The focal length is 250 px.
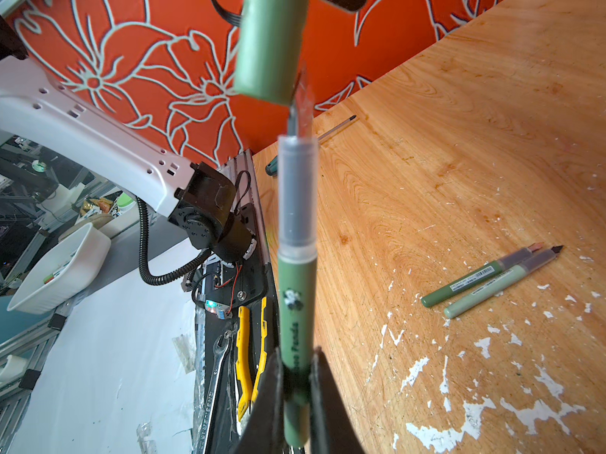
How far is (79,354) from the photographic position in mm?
469

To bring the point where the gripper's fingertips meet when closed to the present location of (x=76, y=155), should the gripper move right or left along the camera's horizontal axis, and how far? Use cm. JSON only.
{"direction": "left", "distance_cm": 25.2}

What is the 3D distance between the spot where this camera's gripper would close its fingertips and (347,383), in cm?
19.7

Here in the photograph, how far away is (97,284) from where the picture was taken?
1.947 ft

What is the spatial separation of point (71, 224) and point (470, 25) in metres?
1.387

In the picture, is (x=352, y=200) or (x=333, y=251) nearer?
(x=333, y=251)

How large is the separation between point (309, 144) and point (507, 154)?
0.382m

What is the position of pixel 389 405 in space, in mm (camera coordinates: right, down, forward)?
(78, 152, 237)

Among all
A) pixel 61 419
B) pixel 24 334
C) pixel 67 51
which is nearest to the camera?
pixel 61 419

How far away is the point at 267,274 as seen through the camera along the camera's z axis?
0.389 m

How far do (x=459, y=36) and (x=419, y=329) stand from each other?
23.28 inches

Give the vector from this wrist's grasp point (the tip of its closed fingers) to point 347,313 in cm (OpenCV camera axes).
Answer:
(5.3, 4.6, 20.6)

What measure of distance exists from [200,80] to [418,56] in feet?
1.598

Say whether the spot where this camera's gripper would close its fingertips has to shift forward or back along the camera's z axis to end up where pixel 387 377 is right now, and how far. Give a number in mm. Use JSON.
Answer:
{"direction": "forward", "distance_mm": 154}

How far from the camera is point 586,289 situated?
0.226 metres

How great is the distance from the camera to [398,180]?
0.386 meters

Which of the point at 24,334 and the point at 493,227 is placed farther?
the point at 24,334

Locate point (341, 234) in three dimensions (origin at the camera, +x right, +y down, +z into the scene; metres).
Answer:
(0.055, 0.010, 0.372)

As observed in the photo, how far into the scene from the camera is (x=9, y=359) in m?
0.525

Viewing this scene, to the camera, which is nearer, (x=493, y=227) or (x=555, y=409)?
(x=555, y=409)

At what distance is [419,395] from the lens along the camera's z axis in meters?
0.232

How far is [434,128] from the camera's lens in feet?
1.365

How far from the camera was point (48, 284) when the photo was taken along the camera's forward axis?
546 mm

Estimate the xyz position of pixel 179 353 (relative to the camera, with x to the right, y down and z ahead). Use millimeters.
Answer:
(-181, 172, 371)

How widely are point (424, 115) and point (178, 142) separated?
54.6 cm

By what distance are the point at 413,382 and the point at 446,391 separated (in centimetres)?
2.6

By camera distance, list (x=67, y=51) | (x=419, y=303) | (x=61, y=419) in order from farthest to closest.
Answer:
(x=67, y=51) → (x=61, y=419) → (x=419, y=303)
